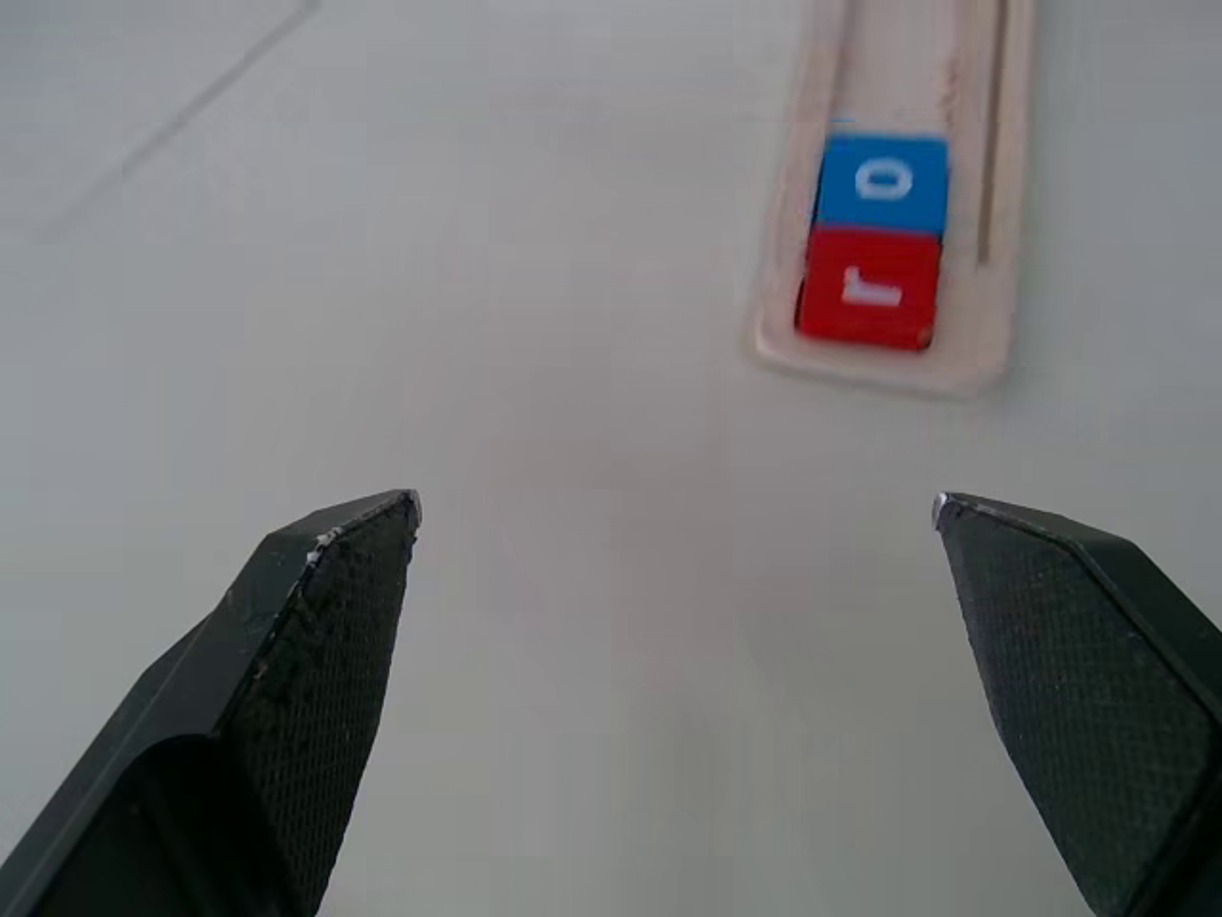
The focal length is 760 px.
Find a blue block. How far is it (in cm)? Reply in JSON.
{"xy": [884, 182], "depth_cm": 19.3}
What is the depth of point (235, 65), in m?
0.248
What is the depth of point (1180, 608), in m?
0.065
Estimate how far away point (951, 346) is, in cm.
17.5
